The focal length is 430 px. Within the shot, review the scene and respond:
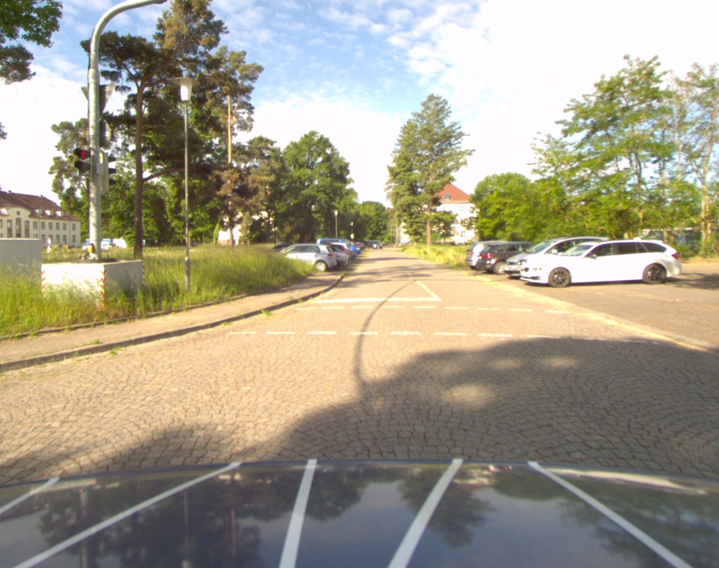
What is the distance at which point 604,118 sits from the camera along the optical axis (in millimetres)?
22830

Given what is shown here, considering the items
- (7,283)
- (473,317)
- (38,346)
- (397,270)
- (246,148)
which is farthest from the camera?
(246,148)

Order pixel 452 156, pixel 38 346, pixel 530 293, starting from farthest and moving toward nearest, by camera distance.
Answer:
1. pixel 452 156
2. pixel 530 293
3. pixel 38 346

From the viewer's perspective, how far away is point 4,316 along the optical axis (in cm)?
660

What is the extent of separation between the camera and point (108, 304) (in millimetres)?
7838

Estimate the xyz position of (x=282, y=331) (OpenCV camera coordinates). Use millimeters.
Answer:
(-1539, 886, 8250)

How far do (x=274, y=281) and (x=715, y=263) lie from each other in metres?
21.4

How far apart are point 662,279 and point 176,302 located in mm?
14362

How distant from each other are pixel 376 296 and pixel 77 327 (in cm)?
796

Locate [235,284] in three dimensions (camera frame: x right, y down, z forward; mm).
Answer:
(-3653, 17, 12113)

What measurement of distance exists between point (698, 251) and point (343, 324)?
2596 centimetres

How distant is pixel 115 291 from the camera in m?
8.12

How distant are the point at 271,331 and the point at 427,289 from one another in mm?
7360

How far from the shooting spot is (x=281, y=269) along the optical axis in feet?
50.7

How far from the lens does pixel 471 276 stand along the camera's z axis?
68.1 feet

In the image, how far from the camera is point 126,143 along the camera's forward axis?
23.4 m

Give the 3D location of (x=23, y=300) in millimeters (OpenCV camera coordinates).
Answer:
(-5997, 312, 7043)

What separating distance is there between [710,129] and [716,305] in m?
16.4

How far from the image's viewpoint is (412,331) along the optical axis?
805 cm

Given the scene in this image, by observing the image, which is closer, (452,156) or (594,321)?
(594,321)

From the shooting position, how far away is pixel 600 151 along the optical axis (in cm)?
2431

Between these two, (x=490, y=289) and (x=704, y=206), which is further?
(x=704, y=206)
